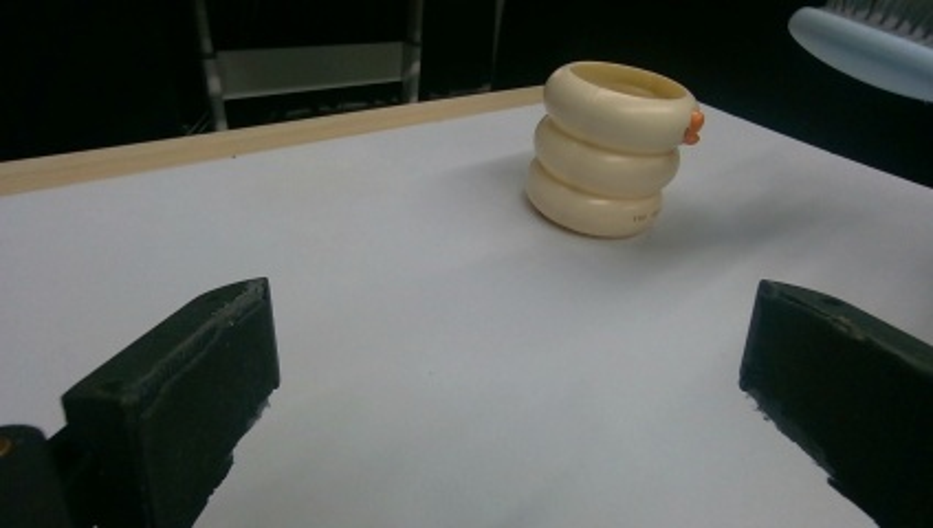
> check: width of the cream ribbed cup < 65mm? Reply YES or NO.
NO.
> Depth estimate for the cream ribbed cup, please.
299mm.
